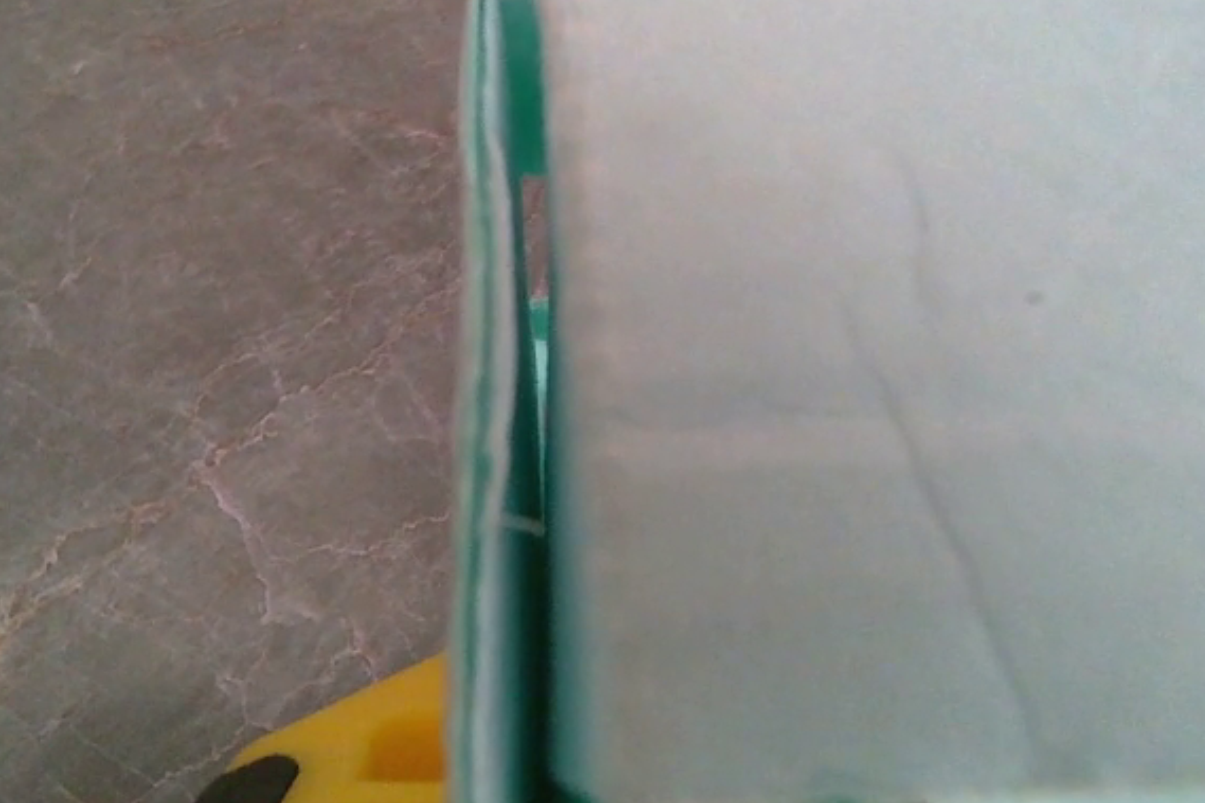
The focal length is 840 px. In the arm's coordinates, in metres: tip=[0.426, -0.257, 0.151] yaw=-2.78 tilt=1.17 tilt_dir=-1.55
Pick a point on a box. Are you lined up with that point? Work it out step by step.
Box: at (875, 384)
Spot straight below the gripper: (557, 651)
Error right in the picture: about -0.012 m, ignoring height (the point only appears right of the landing spot because of the viewpoint)
Error up in the picture: about 0.006 m
Picture right, in the arm's axes = (cos(yaw), sin(yaw)) = (cos(-2.78), sin(-2.78)) = (-0.935, -0.354)
Picture up, in the arm's axes = (-sin(yaw), cos(yaw)) = (0.354, -0.935)
Move = error right * picture right + error up * picture up = -0.012 * (-0.935, -0.354) + 0.006 * (0.354, -0.935) = (0.013, -0.001) m
New position = tip + move = (0.426, -0.257) + (0.013, -0.001) = (0.439, -0.258) m
Distance to move = sqrt(0.013^2 + (-0.001)^2) = 0.013 m
Lined up (within 0.02 m)? 0.013 < 0.02, so yes
